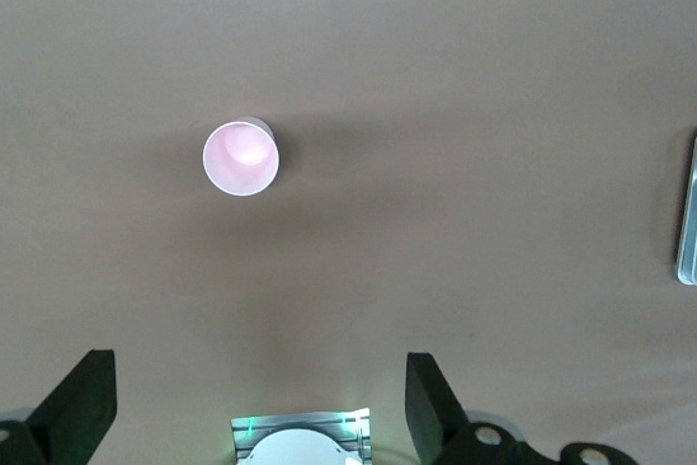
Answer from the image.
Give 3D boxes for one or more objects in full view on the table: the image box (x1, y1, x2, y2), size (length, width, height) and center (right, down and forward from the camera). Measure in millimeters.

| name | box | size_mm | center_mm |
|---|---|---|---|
| white cup | [203, 117, 279, 196] | [71, 69, 63] | [-115, -83, 527] |

